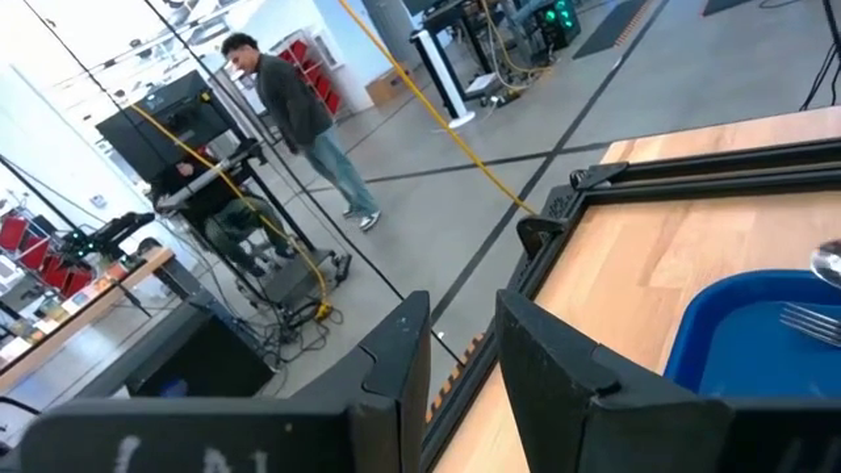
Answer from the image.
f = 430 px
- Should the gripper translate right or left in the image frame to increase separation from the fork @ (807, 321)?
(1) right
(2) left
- (2) left
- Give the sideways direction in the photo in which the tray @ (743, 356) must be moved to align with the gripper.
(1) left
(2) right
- (1) left
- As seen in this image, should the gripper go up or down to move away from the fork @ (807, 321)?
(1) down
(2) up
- (2) up
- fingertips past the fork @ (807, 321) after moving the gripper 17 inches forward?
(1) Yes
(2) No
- (1) Yes
